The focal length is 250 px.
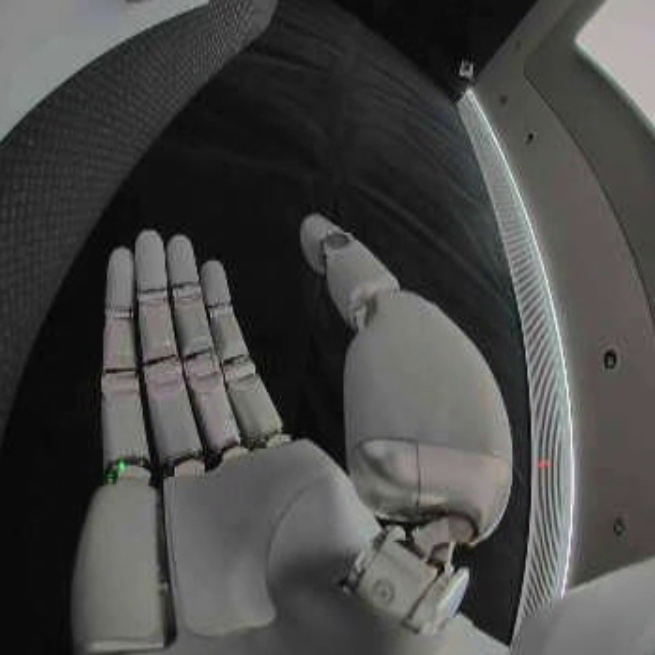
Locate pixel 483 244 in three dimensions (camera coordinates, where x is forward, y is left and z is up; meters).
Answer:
(1.375, -0.974, 0.381)

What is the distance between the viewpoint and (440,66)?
79.33 inches

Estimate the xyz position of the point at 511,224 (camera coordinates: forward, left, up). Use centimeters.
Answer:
(157.0, -140.4, 57.4)

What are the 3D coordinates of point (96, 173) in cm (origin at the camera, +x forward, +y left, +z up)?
(15.4, 21.9, 11.5)

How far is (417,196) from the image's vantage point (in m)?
1.08

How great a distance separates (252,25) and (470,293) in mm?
1180

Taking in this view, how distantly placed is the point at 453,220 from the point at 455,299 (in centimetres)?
42.9

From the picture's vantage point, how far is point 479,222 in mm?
1451

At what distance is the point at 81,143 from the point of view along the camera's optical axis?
11.9 centimetres

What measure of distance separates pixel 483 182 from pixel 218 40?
7.332ft

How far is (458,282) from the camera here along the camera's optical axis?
1068 mm

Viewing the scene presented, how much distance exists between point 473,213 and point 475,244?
0.27m

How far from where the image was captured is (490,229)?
1.55 meters

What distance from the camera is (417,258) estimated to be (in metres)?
0.94

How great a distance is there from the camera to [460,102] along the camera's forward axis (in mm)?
2233

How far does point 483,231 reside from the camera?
1.44m

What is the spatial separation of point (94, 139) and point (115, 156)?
0.04 metres
